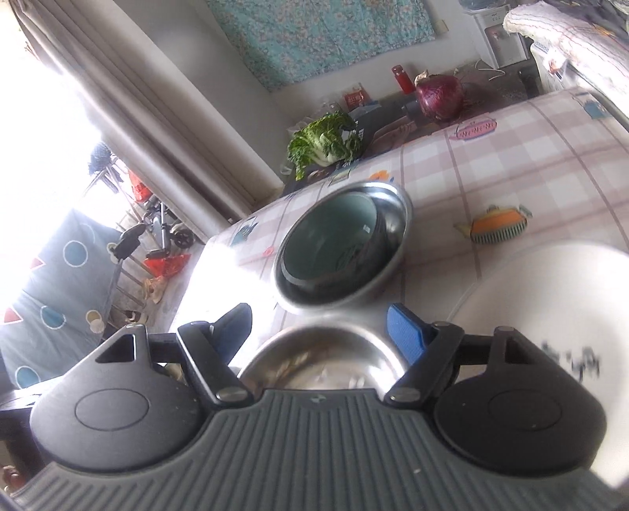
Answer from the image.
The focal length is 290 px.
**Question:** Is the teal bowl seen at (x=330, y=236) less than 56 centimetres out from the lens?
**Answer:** Yes

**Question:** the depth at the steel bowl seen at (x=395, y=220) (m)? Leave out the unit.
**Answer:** 0.273

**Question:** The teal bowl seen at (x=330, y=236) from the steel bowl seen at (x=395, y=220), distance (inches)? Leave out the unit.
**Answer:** 3.2

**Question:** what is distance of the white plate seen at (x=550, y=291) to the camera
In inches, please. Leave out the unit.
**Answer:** 6.7

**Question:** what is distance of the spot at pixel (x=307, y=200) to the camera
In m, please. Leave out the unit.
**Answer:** 0.490

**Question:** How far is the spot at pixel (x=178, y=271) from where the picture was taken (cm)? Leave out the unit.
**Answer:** 206.1

